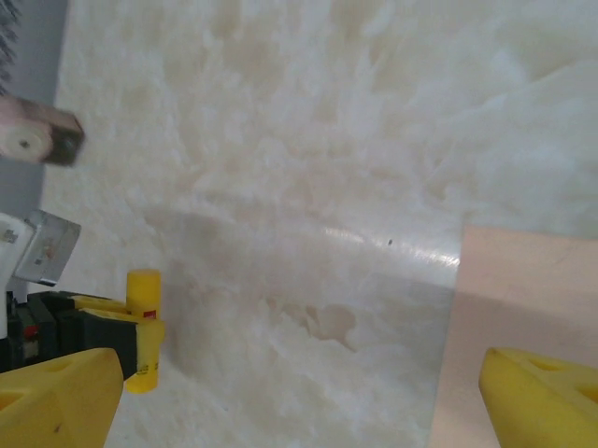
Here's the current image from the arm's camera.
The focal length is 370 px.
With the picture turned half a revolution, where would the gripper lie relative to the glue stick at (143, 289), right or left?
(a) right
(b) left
b
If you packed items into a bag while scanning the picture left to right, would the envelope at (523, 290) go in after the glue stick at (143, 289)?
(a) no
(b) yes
b
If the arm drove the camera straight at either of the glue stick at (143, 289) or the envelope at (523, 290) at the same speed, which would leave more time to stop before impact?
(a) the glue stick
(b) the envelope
a
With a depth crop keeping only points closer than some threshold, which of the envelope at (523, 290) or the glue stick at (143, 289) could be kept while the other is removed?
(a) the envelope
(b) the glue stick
a
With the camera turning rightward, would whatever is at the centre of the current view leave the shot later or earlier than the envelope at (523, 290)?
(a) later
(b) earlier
b
